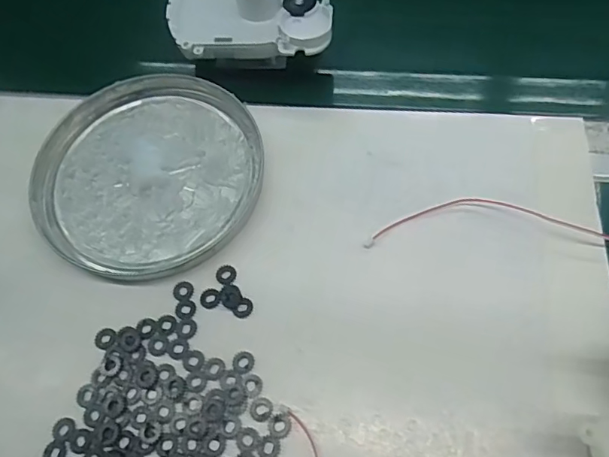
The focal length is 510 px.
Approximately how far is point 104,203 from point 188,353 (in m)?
0.10

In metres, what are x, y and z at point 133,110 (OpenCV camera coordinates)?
(-0.108, -0.074, 0.318)

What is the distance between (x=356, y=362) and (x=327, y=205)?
87mm

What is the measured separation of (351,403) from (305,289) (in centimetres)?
6.0

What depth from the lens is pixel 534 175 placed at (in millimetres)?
277

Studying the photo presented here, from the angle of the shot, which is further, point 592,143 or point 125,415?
point 592,143

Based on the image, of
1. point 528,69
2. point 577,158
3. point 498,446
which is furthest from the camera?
point 528,69

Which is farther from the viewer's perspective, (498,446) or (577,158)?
(577,158)

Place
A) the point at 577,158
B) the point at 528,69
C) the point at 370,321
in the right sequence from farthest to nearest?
the point at 528,69 → the point at 577,158 → the point at 370,321

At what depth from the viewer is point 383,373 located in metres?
0.24

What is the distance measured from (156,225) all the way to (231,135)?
0.07 meters

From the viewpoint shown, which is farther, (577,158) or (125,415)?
(577,158)

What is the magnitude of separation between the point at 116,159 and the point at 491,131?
22.1 centimetres

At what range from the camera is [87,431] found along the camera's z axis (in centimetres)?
23.5

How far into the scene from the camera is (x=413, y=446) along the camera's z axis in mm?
222

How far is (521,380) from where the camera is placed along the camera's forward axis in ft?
0.77

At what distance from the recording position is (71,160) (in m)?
0.30

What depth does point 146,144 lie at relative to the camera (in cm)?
30.6

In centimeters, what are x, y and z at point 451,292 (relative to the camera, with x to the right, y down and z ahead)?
(7.4, 3.2, 25.4)

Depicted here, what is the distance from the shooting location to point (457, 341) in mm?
243

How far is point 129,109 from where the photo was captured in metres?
0.32

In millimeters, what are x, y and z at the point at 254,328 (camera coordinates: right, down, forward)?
(-25, 50, 252)

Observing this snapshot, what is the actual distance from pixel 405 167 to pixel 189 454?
0.605ft
